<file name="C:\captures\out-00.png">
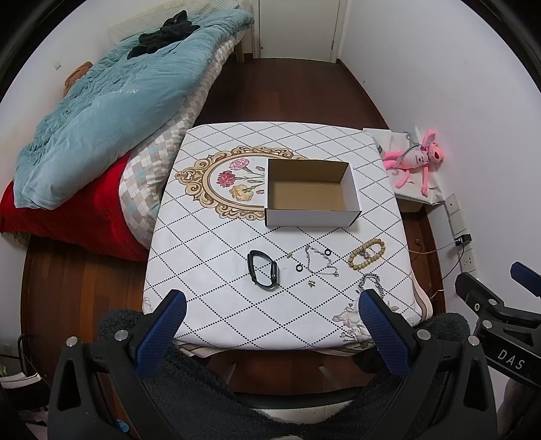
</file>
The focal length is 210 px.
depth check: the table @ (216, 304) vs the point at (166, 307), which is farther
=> The table @ (216, 304)
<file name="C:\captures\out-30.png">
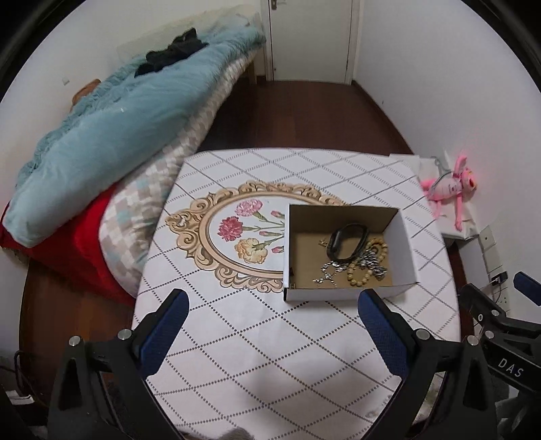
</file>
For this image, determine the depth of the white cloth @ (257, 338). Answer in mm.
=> ~258 mm
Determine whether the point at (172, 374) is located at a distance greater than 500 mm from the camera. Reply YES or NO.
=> NO
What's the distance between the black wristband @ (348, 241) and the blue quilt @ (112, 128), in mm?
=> ~543 mm
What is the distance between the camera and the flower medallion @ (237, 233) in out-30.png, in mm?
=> ~347 mm
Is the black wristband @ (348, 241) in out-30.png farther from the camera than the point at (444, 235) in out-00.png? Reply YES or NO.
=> NO
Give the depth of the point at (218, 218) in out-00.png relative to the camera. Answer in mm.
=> ~426 mm
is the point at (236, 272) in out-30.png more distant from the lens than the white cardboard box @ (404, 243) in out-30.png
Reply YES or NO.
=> YES
